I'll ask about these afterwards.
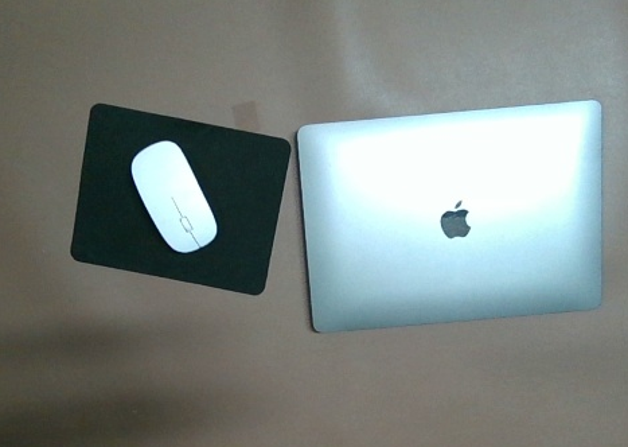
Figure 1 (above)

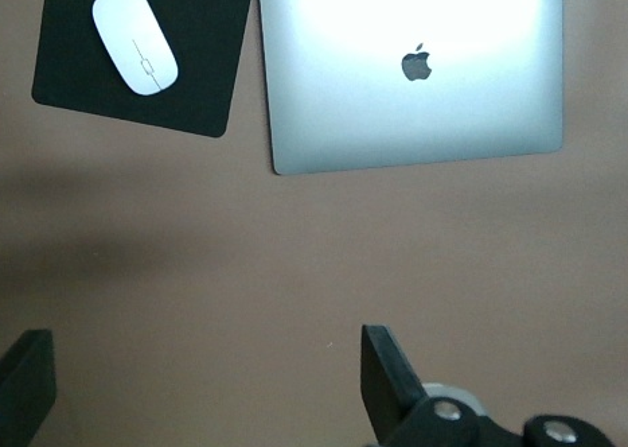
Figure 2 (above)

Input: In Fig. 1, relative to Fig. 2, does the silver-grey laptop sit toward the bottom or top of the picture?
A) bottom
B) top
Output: A)
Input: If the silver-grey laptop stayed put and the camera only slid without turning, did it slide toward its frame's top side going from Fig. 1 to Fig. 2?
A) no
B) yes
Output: A)
